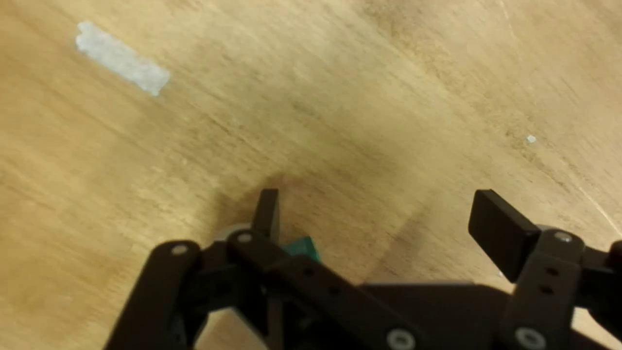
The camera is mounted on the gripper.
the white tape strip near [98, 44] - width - 1.3 centimeters.
